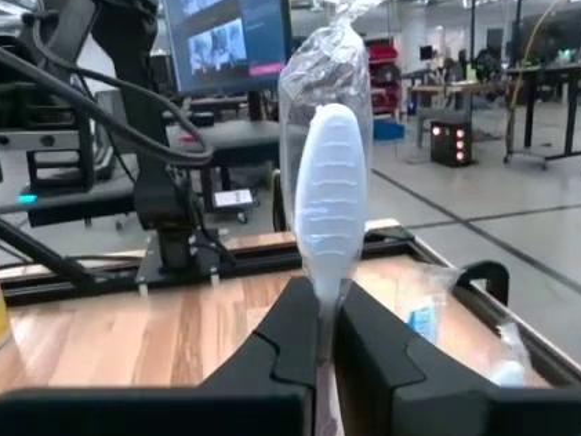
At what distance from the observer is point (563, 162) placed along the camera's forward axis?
4724 millimetres

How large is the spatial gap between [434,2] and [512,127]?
183.5cm

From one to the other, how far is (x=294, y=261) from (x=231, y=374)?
2.124 ft

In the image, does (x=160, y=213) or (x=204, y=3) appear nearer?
(x=160, y=213)

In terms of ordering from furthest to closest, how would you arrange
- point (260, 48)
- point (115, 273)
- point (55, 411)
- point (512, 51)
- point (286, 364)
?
point (512, 51)
point (260, 48)
point (115, 273)
point (286, 364)
point (55, 411)

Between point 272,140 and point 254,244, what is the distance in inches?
17.48

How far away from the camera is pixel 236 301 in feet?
2.035

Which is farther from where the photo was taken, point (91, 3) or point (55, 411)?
point (91, 3)

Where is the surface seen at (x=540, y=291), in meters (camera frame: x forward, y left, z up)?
(2.328, -1.290, -0.382)

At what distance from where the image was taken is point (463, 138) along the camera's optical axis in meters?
4.748

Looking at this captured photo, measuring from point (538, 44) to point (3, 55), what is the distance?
546.5 centimetres

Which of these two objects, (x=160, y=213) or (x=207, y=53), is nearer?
(x=160, y=213)

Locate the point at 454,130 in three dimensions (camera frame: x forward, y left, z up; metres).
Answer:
(4.792, -1.744, 0.933)

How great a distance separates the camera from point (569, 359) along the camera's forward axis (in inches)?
16.71

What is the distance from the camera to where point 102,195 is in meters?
1.001

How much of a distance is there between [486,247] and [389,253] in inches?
94.98

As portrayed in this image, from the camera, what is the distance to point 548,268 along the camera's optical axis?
100.91 inches

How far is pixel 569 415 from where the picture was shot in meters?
0.035

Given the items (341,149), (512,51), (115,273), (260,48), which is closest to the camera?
(341,149)

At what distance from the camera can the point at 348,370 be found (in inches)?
3.13

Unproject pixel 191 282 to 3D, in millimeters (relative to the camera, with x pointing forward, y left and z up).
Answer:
(673, 151, -97)

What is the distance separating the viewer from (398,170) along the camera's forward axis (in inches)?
197.05

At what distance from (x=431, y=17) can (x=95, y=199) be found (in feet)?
18.140
